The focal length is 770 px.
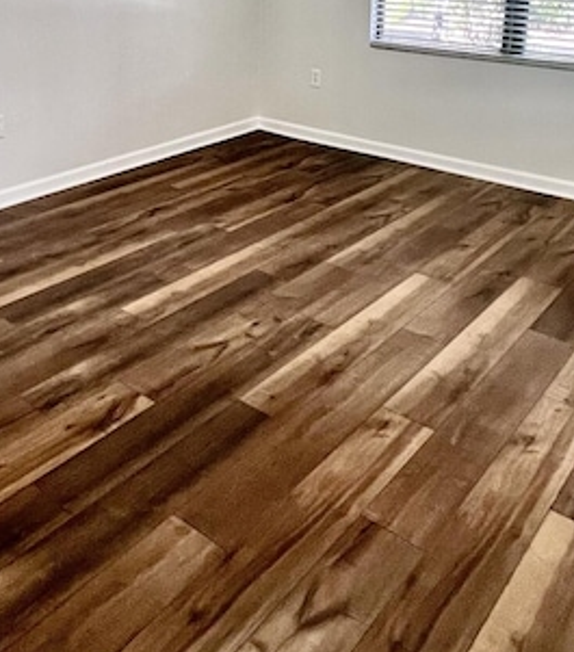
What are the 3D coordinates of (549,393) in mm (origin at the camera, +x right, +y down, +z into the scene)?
(762, 180, 2378)

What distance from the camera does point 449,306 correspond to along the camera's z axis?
2854 mm

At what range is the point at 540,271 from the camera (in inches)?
124

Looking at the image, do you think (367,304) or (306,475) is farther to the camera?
(367,304)

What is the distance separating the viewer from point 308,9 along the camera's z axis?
4577 mm

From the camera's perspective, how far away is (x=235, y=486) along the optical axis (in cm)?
194

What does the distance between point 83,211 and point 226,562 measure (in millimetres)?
2352

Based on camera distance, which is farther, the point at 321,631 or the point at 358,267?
the point at 358,267

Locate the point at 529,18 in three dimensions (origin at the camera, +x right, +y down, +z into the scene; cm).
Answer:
(123, -158, 384)

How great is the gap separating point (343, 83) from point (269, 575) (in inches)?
140

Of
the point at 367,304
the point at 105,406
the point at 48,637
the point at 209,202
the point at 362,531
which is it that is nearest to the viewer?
the point at 48,637

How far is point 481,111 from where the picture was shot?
416 centimetres

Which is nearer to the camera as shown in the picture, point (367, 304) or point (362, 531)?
point (362, 531)

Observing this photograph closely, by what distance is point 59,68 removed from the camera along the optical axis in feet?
12.1

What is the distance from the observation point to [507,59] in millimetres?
3976

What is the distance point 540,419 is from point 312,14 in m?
3.23

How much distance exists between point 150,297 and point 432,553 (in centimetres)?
145

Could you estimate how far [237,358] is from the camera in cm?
247

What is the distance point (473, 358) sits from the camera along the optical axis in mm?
2536

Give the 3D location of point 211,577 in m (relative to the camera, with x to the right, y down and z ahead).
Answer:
(-0.17, 0.51, 1.69)

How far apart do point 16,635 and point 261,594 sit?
48 centimetres

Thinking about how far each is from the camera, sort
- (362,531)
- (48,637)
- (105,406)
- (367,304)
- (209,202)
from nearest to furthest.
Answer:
(48,637), (362,531), (105,406), (367,304), (209,202)

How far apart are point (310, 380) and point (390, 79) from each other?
265 cm
